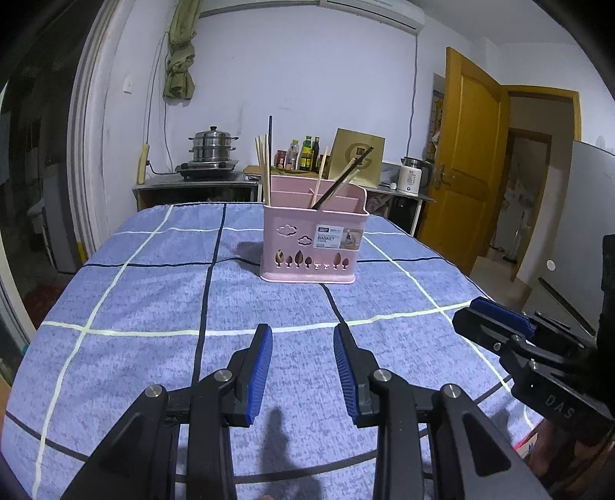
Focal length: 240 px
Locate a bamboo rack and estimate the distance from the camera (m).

I can't spot any bamboo rack.

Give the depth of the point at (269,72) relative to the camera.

approximately 1.22m

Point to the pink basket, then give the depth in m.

(312,246), 0.33m

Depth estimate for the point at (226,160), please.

approximately 1.27m

